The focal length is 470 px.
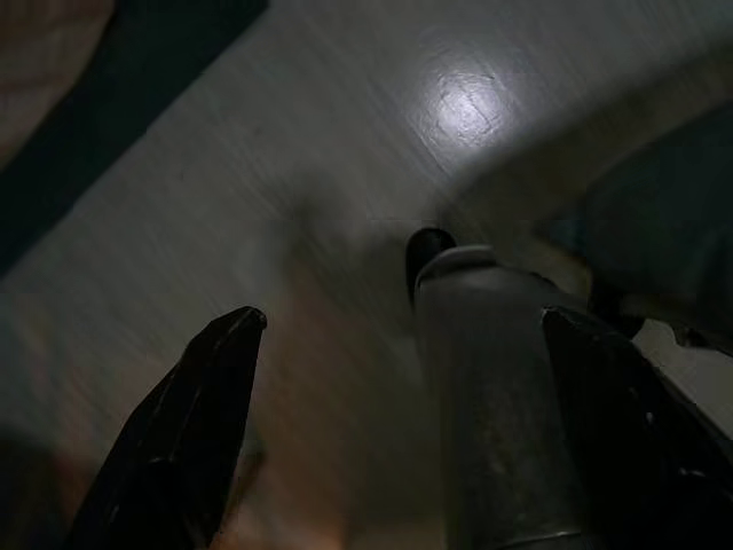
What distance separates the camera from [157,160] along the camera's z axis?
2.071 ft

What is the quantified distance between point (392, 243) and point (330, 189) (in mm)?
110

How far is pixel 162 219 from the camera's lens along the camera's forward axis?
64.9 centimetres

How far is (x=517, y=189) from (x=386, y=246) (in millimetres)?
186

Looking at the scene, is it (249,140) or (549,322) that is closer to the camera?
(549,322)

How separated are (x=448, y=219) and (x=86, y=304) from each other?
21.19 inches

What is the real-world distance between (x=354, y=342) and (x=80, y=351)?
15.93 inches

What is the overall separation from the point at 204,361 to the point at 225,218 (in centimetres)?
58.9

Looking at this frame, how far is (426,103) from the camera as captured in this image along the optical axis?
0.597 meters

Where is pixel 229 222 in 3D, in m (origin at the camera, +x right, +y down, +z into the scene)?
(-0.193, -0.070, 0.639)

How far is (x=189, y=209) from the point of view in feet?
2.106

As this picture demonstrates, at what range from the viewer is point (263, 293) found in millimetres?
658

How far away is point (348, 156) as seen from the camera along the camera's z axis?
617mm

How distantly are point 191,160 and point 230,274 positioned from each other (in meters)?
0.162

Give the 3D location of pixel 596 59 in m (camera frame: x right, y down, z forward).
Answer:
(0.273, -0.260, 0.561)

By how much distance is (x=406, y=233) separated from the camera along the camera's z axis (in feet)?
2.062

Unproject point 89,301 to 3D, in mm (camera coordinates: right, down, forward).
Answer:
(-413, 41, 683)

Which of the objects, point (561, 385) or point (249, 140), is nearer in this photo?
point (561, 385)

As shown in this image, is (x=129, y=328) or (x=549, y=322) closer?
(x=549, y=322)

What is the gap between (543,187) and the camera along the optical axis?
60.4 centimetres

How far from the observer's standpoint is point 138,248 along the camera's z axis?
0.660m
